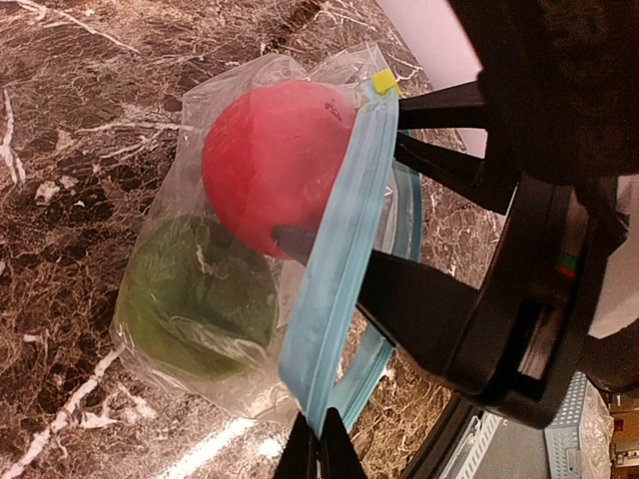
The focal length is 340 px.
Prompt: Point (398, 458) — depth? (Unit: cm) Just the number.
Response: 26.2

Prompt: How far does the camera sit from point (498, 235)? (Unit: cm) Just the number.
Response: 55.0

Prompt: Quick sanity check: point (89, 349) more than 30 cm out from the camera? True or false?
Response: false

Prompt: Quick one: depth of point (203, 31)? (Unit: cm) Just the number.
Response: 25.9

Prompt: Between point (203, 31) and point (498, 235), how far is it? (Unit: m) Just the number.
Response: 0.551

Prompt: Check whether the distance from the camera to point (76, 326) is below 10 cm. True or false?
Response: false

